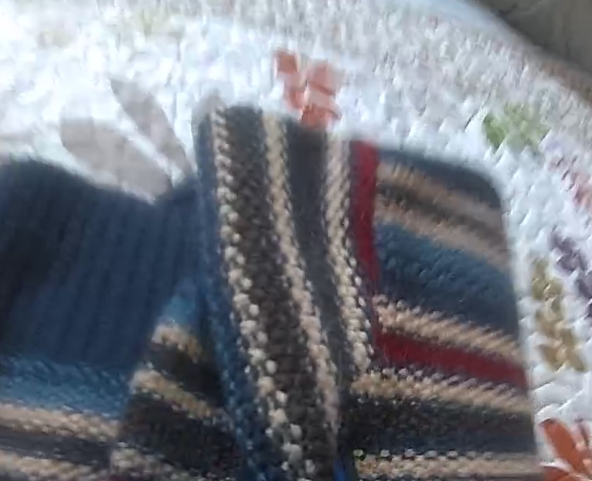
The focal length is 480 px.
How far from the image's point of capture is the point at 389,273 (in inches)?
5.52

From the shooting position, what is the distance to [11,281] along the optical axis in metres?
0.144

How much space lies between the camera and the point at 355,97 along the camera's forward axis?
1.151 feet

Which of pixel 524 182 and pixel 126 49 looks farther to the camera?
pixel 524 182

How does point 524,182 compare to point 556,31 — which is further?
point 556,31

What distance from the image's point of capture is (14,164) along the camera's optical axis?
163 millimetres

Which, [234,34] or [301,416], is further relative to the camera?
[234,34]

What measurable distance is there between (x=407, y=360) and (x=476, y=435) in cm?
3.6

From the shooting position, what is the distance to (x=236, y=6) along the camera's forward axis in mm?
368

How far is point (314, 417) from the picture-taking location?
3.99 inches

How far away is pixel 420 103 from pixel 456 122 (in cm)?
3.6

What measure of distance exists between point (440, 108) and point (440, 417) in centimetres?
32.7

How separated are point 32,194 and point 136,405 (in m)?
0.091

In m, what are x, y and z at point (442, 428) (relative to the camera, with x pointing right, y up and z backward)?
(0.044, -0.054, -0.126)

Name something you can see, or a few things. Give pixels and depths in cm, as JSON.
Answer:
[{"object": "white quilt", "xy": [4, 59], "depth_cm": 24.4}]

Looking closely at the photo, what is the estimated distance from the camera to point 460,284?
0.495ft

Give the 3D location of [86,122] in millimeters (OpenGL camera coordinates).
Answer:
(-113, 69, -238)

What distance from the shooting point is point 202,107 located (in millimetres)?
279
